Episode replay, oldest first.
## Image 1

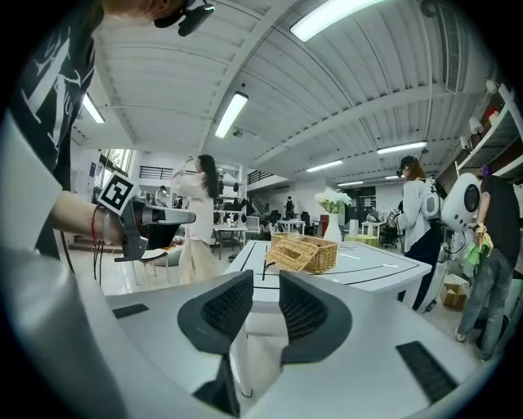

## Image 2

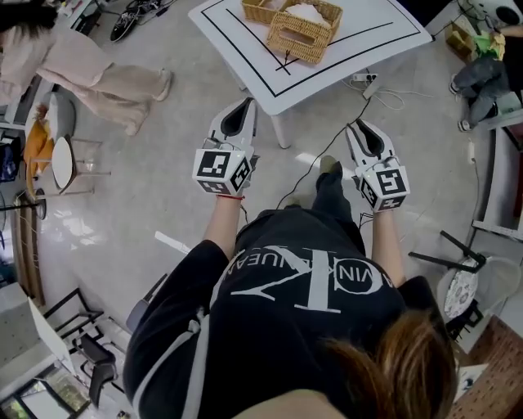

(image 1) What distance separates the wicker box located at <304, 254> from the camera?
1.2 feet

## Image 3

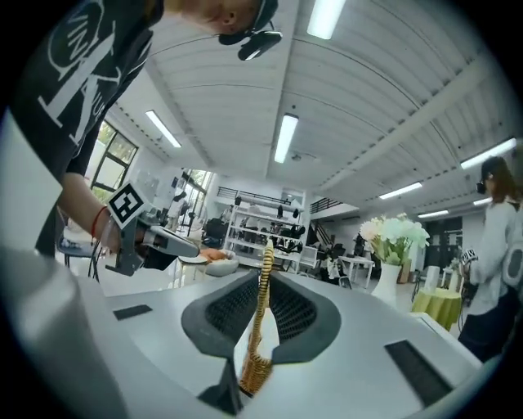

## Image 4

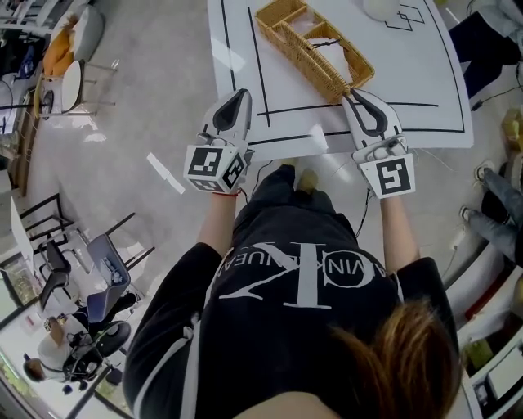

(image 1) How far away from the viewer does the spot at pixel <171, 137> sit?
8.5 feet

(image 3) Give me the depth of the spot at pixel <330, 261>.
8.8 feet

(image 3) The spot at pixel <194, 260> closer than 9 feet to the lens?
yes

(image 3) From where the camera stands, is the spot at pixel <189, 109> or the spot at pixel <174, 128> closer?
the spot at pixel <189, 109>

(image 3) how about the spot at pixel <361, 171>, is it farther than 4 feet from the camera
yes

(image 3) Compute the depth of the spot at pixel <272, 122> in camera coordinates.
5.9 feet

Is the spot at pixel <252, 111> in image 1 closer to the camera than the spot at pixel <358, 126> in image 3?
no

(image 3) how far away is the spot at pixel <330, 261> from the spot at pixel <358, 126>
9.5 feet

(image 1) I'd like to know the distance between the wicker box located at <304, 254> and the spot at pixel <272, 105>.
8.3 feet

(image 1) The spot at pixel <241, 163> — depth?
13.5 feet

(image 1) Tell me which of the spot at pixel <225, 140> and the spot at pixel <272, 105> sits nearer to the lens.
the spot at pixel <272, 105>

